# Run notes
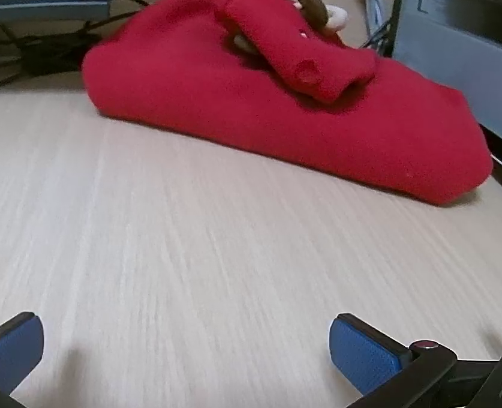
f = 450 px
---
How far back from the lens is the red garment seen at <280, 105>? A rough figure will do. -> 33 cm
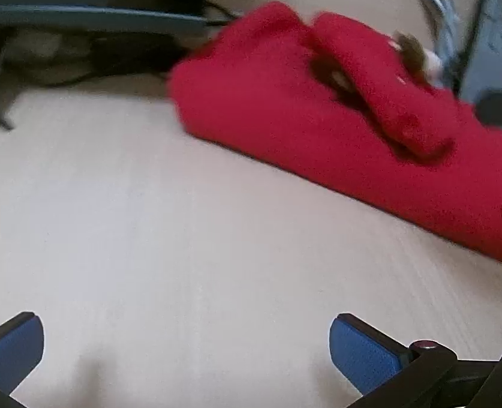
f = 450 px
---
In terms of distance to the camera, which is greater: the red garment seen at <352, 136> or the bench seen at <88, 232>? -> The red garment
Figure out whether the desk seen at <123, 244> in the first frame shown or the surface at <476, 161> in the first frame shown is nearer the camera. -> The desk seen at <123, 244> in the first frame shown
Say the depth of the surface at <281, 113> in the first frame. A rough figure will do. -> 33 cm
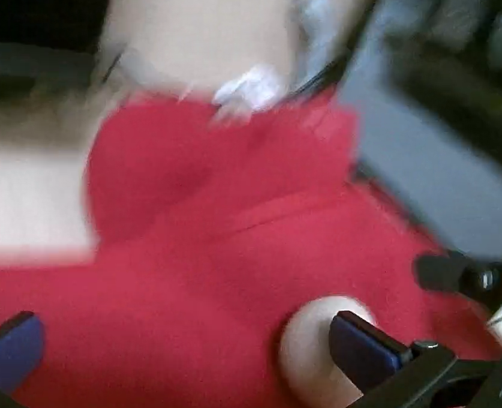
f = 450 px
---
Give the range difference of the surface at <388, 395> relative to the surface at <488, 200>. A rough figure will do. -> -36 cm
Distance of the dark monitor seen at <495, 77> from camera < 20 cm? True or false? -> False
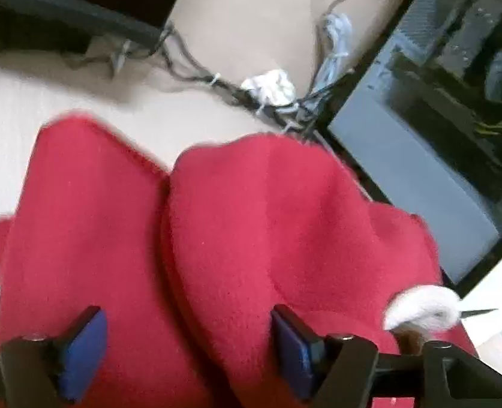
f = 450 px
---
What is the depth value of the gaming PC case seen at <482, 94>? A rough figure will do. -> 52 cm
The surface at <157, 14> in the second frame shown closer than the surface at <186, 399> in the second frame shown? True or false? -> False
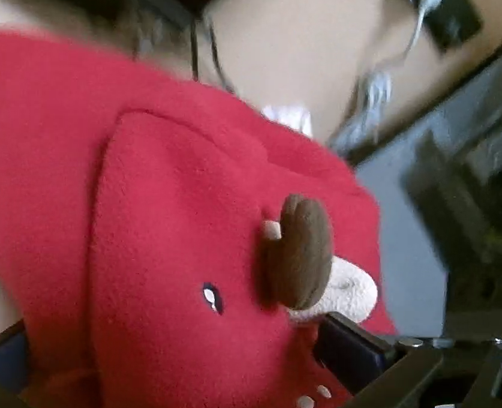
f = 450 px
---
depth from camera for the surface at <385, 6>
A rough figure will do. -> 55 cm
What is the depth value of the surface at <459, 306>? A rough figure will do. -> 47 cm
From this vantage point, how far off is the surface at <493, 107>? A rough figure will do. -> 54 cm
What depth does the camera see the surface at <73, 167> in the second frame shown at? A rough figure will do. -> 32 cm
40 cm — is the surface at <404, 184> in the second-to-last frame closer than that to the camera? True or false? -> False
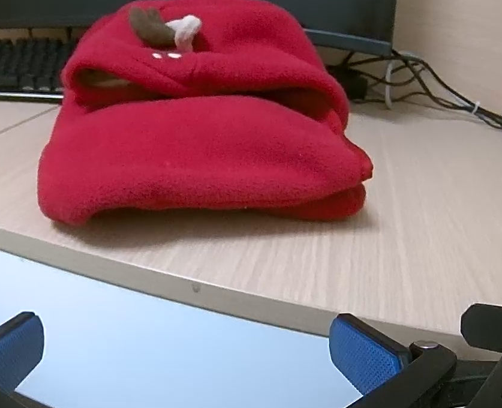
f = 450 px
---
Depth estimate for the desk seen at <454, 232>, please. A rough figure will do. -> 31 cm
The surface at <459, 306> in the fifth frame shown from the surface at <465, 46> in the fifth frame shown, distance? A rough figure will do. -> 40 cm
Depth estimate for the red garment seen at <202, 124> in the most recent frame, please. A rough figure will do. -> 26 cm
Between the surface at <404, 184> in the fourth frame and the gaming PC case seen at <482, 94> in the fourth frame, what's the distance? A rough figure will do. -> 17 cm
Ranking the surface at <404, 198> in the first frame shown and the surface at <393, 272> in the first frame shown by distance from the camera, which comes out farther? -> The surface at <404, 198> in the first frame shown
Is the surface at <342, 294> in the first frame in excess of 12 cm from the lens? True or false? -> True
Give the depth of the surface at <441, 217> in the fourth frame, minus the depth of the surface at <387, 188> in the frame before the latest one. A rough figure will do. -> -9 cm
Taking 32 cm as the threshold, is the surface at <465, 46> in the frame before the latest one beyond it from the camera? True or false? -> True
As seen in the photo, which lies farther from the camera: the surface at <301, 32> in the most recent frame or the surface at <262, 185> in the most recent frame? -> The surface at <301, 32> in the most recent frame
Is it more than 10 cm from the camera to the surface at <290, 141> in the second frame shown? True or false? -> True
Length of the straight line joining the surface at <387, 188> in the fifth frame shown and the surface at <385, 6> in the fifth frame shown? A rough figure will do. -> 26 cm
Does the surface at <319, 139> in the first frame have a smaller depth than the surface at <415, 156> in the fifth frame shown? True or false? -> True
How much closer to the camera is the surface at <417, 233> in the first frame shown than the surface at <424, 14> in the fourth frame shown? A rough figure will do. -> 29 cm
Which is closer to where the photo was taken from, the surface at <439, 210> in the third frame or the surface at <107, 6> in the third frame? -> The surface at <107, 6> in the third frame
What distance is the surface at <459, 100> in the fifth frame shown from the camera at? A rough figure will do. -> 57 cm
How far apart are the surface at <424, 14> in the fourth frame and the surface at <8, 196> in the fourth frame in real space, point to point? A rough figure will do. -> 59 cm
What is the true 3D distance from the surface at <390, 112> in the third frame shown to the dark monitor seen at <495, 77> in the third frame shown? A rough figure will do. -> 15 cm
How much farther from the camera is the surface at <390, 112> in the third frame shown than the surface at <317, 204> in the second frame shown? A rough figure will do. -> 20 cm
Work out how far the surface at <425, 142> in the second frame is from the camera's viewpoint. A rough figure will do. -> 31 cm
